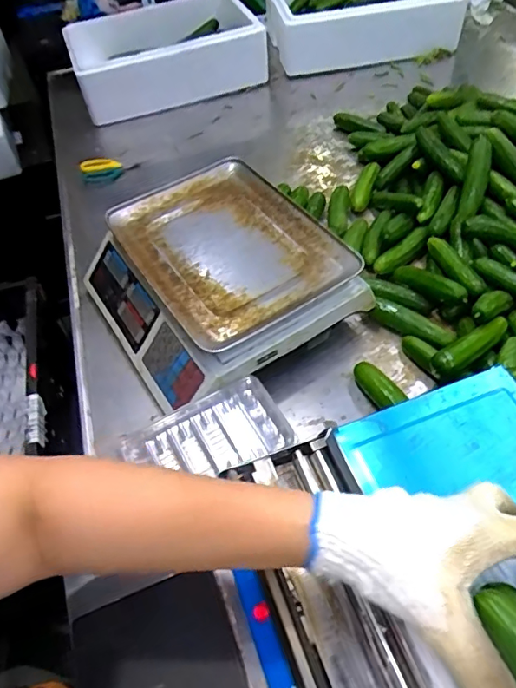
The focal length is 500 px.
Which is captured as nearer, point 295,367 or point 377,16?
point 295,367

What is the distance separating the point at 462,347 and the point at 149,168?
73.4cm

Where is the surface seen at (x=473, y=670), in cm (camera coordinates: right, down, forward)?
(10.9, 16.4, 25.9)

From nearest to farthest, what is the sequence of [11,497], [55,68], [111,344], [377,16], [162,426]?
[11,497]
[162,426]
[111,344]
[377,16]
[55,68]

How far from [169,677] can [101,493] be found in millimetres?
184

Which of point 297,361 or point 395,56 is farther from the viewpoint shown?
point 395,56

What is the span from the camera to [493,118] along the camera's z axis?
82.2 cm

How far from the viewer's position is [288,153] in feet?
3.31

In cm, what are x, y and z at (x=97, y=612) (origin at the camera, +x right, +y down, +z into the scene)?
(-13.3, 22.3, 42.3)

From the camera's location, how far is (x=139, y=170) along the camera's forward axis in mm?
1016

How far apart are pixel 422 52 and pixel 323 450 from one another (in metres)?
1.03

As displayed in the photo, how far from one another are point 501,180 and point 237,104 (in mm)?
653

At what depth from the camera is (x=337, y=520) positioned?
0.28 m

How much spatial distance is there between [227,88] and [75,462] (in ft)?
3.29

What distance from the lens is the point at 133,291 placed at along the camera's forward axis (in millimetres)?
701

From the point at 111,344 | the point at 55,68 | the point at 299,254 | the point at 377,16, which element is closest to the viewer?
the point at 299,254

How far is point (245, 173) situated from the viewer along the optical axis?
75.0 centimetres

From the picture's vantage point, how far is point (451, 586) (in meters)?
0.27

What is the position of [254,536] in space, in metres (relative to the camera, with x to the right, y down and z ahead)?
(-0.002, 0.113, 0.299)

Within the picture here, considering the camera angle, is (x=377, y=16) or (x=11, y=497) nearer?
(x=11, y=497)

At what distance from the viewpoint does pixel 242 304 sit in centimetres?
62.3

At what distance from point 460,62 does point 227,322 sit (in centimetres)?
93.5

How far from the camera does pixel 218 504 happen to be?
300mm
